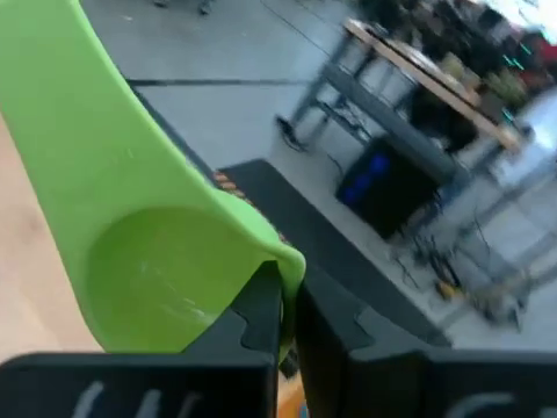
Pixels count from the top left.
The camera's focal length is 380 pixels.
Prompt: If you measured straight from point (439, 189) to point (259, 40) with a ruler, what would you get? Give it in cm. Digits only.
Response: 258

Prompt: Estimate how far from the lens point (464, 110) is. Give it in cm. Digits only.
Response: 220

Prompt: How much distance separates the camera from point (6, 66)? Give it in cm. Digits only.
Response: 10

